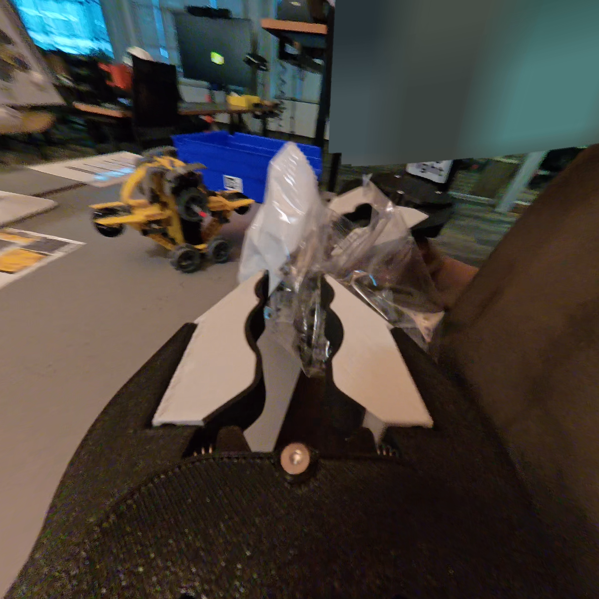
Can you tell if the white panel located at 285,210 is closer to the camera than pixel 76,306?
yes

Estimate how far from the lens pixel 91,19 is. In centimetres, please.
498.0 cm

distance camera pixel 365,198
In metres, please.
0.213 m

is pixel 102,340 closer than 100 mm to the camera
no

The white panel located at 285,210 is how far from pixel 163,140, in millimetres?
2469 mm

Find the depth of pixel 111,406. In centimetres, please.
6.7 cm

